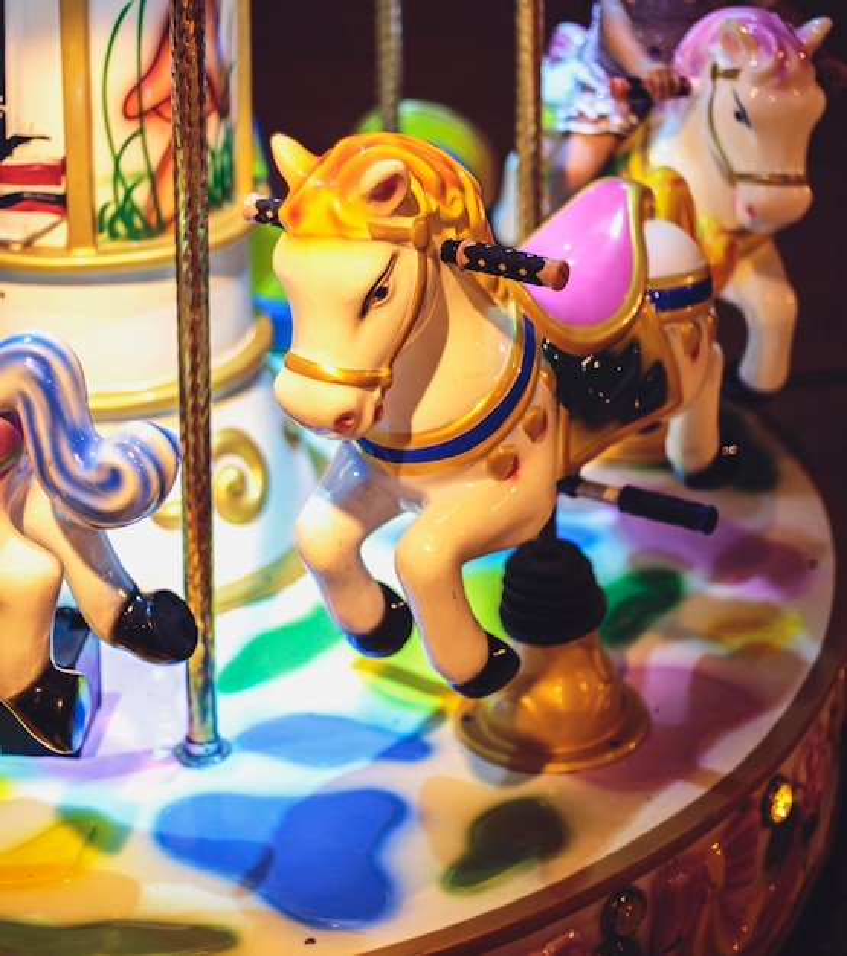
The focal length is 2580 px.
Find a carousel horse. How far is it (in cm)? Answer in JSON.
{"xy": [469, 371], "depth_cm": 366.3}
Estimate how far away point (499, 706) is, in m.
4.240
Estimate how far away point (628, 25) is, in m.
5.161
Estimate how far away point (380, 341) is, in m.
3.480
